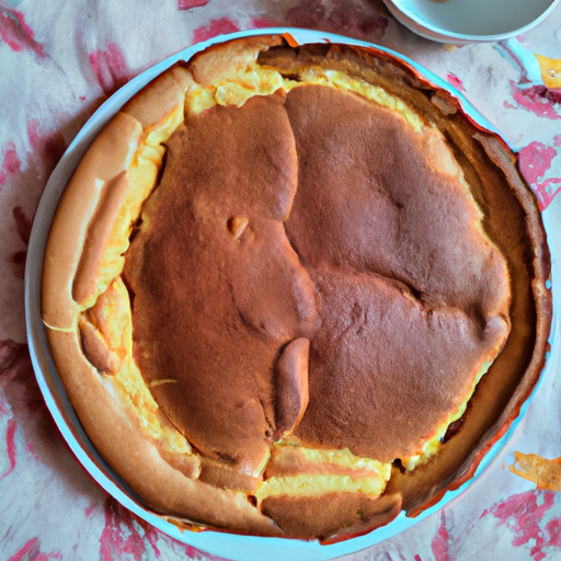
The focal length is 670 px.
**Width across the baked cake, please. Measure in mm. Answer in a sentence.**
I'd estimate 250 mm.

